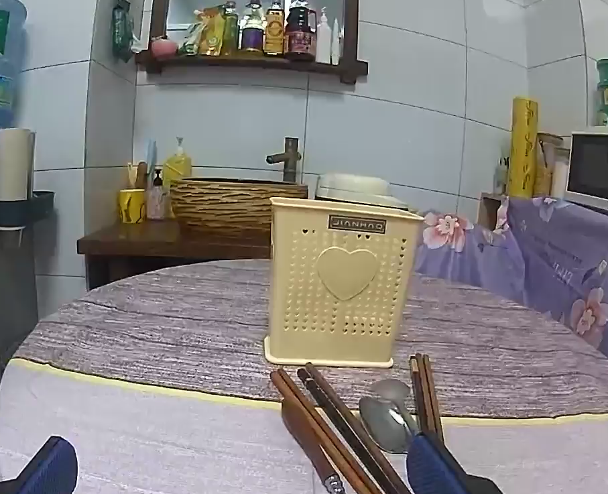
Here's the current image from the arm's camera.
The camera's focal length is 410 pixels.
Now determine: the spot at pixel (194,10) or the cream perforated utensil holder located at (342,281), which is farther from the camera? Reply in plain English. As for the spot at pixel (194,10) and the cream perforated utensil holder located at (342,281), the farther away is the spot at pixel (194,10).
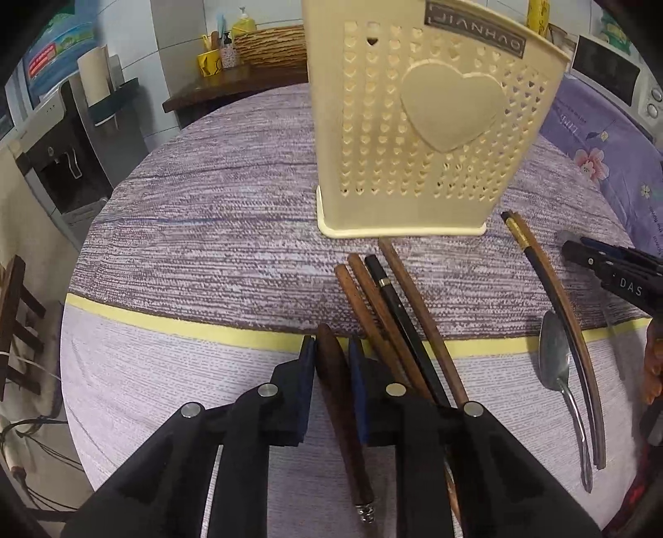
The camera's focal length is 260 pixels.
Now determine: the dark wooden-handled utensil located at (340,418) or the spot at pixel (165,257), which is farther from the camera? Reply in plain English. As for the dark wooden-handled utensil located at (340,418) and the spot at pixel (165,257), the farther away is the spot at pixel (165,257).
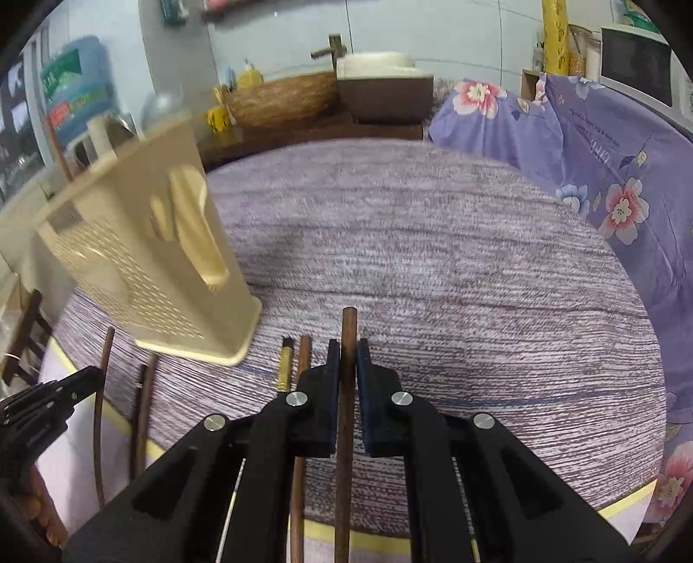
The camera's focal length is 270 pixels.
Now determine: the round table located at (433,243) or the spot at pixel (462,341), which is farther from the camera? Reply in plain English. As for the round table located at (433,243) and the spot at pixel (462,341), the farther away is the round table located at (433,243).
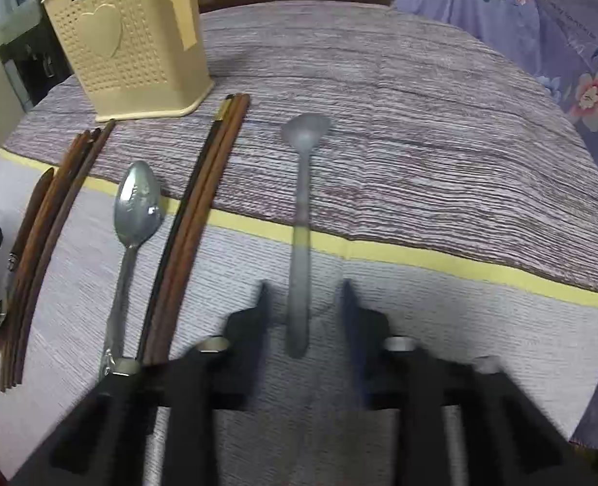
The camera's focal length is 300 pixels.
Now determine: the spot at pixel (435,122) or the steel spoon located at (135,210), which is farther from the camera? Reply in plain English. As for the spot at pixel (435,122) and the steel spoon located at (135,210), the farther away is the spot at pixel (435,122).
